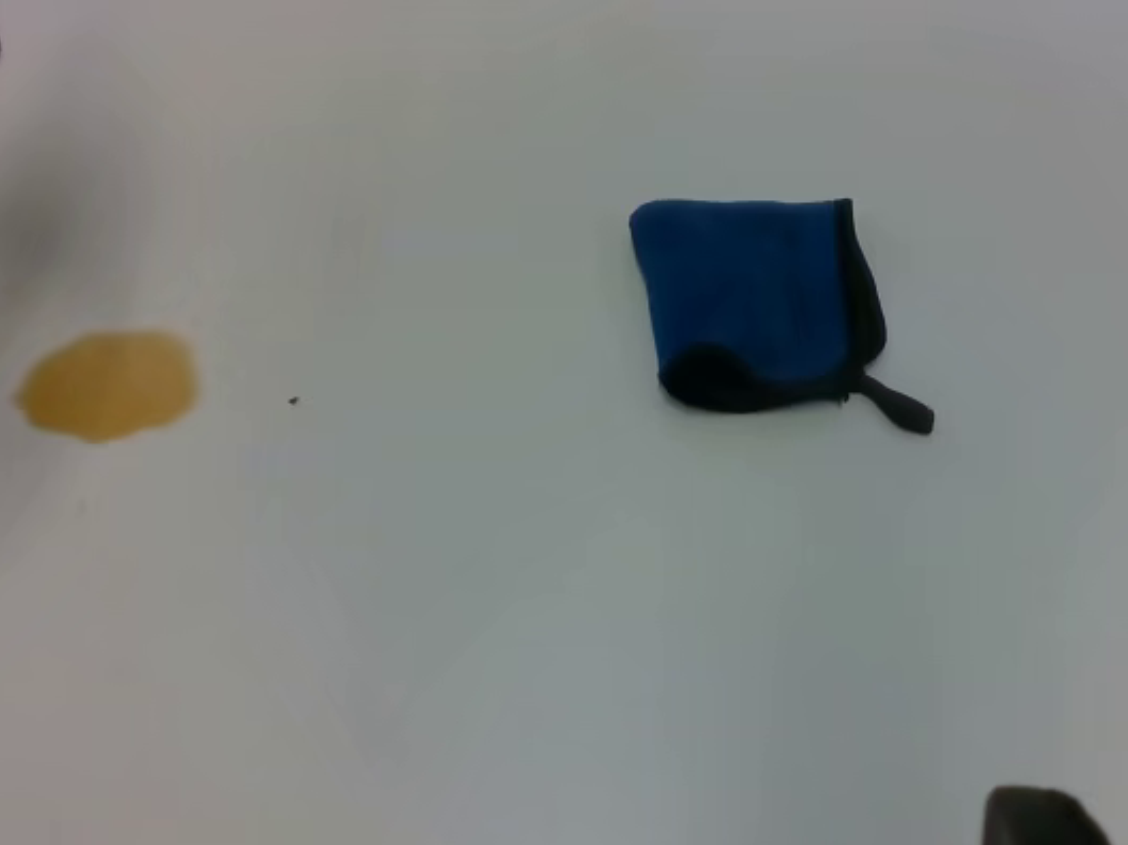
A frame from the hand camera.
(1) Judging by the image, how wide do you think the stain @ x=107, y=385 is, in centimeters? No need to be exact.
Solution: About 8 cm, judging by the image.
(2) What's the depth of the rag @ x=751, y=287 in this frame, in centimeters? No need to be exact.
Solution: I'd say 61 cm.
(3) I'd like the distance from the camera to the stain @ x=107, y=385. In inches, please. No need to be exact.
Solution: The depth is 24 in.
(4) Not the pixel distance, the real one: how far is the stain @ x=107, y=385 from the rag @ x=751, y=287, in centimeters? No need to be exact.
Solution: Straight line: 30 cm.
